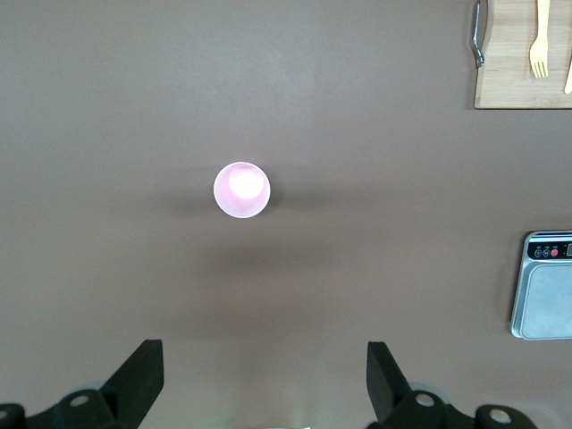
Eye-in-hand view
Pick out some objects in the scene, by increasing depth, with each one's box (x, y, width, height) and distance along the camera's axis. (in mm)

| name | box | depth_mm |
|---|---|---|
| wooden fork | [530, 0, 20, 78] | 519 |
| wooden tray | [475, 0, 97, 109] | 529 |
| pink cup | [214, 162, 56, 56] | 545 |
| silver kitchen scale | [511, 231, 61, 110] | 596 |

